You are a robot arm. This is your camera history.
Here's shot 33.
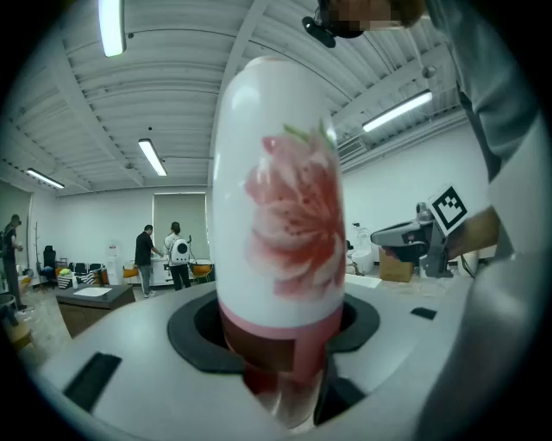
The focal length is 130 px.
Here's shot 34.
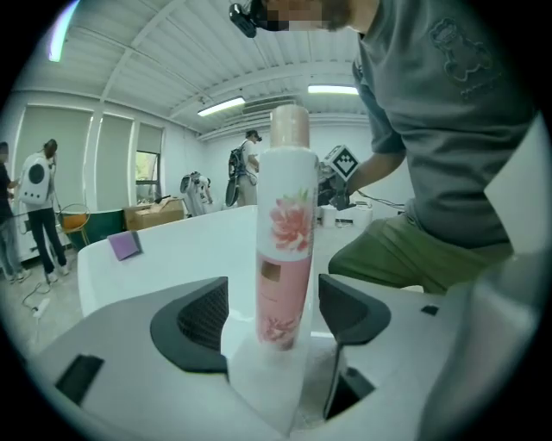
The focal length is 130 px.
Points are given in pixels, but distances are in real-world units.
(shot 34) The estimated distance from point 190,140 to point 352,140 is 4.67 meters.
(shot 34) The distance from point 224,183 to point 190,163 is 1.27 meters.
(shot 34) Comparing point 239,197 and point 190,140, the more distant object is point 190,140.
